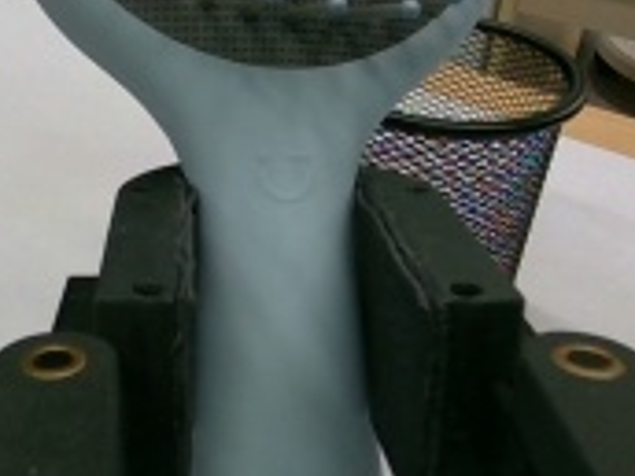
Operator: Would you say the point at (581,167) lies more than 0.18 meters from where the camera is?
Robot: yes
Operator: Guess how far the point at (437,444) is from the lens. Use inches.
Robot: Around 3.0 inches.
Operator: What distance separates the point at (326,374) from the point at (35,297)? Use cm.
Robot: My estimate is 22.8 centimeters.
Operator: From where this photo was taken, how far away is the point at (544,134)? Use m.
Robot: 0.233 meters or so.
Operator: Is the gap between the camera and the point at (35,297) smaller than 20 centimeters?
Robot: no
